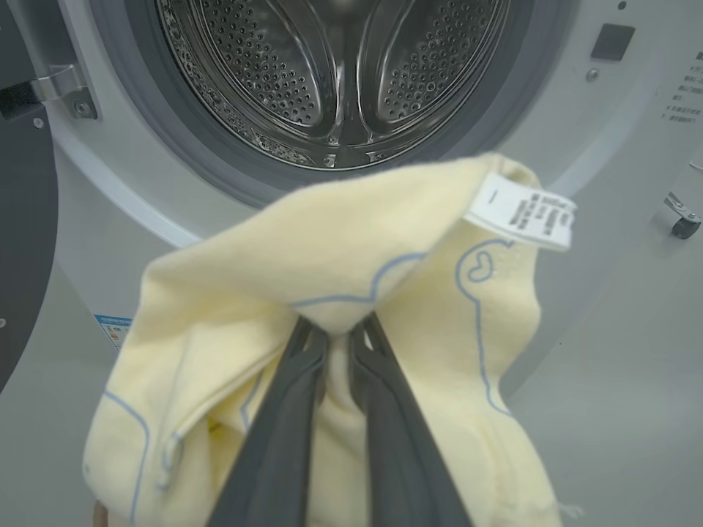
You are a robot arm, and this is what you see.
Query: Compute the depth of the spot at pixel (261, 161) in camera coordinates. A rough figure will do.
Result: 13 inches
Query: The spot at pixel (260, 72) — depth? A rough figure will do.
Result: 14 inches
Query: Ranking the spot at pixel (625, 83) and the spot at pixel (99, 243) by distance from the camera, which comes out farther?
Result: the spot at pixel (99, 243)
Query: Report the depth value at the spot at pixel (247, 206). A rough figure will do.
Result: 13 inches
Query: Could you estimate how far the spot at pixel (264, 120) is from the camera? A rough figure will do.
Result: 14 inches
